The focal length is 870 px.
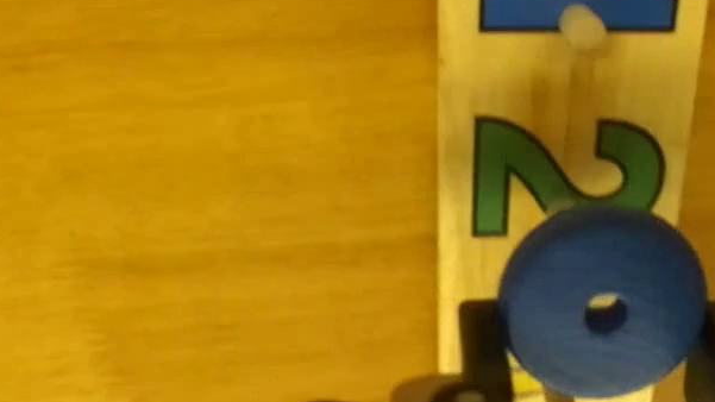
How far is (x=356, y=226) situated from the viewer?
0.201 meters

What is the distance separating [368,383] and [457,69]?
8.3 cm

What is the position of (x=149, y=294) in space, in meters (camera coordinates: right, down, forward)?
(-0.049, 0.022, 0.211)

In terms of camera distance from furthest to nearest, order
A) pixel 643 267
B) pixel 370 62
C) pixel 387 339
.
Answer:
pixel 387 339 → pixel 370 62 → pixel 643 267

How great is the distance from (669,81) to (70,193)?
0.132 m

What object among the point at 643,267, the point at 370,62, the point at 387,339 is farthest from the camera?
the point at 387,339

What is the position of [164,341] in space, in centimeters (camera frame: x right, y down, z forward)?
(-4.6, 3.5, 21.7)

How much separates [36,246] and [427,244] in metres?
0.089

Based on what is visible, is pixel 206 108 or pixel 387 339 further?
pixel 387 339

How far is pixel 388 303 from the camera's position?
0.208m

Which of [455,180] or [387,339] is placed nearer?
[455,180]

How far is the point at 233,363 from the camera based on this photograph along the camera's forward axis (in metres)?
0.218

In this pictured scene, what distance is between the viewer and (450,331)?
20.7cm

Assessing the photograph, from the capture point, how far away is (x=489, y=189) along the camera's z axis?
0.626 feet

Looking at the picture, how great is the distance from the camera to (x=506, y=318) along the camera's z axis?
0.151m

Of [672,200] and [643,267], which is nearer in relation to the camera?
[643,267]

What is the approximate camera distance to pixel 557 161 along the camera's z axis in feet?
0.615

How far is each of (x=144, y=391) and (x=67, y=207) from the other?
5.1cm

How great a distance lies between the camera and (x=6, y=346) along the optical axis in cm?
22.0

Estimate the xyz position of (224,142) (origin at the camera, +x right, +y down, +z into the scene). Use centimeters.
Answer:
(-2.8, -1.3, 19.5)

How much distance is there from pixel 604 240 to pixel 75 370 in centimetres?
13.9

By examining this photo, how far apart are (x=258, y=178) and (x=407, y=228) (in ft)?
0.115

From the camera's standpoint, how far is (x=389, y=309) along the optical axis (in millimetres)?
209
